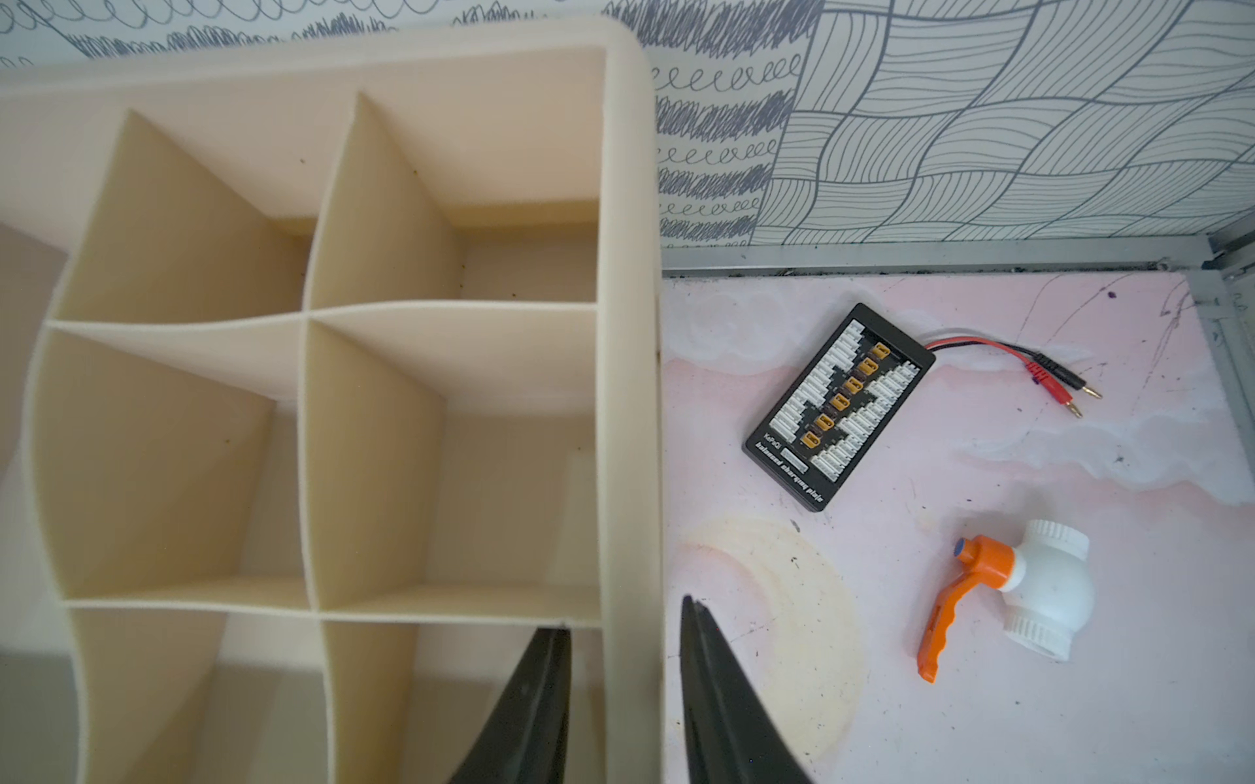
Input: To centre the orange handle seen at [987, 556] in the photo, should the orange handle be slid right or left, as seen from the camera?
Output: Left.
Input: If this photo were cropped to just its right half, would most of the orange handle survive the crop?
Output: Yes.
